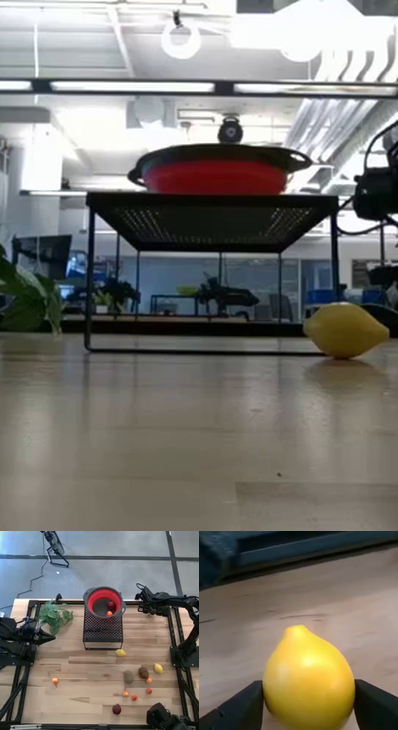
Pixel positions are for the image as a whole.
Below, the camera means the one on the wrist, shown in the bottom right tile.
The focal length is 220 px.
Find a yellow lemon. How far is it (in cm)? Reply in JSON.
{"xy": [308, 685], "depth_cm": 8.6}
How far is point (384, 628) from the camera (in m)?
0.132
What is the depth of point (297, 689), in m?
0.086
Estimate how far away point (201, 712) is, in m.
0.120
